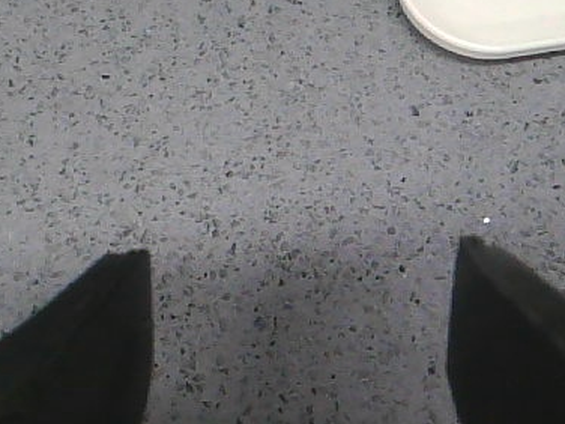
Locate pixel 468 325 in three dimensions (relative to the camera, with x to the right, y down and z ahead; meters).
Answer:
(0.028, 0.017, 0.112)

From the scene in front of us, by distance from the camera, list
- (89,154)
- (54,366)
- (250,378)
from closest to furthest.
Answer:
(54,366), (250,378), (89,154)

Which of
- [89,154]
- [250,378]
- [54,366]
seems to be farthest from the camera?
[89,154]

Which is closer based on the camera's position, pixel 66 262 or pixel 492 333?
pixel 492 333

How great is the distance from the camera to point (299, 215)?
0.256 m

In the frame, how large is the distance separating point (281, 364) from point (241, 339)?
1.5cm

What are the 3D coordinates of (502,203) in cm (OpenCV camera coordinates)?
(7.8, -0.3, 25.9)

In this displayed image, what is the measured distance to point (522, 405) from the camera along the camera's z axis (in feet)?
0.309

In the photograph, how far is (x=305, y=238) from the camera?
0.253 metres

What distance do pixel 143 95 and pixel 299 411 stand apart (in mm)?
122

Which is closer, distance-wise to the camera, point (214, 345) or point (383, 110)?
point (214, 345)

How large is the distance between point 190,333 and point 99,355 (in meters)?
0.145

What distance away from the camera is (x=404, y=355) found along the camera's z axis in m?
0.241

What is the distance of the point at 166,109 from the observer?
10.51 inches

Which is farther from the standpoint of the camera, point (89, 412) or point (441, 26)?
point (441, 26)

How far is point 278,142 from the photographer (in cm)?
26.4

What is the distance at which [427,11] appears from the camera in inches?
10.95

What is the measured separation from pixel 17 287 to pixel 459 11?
190 mm

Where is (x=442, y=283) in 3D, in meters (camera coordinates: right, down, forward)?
(0.054, 0.024, 0.250)

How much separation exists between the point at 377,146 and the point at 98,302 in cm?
17.9

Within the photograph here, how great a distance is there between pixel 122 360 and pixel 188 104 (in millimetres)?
173

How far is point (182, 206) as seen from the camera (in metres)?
0.255

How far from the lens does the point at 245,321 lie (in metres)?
0.243
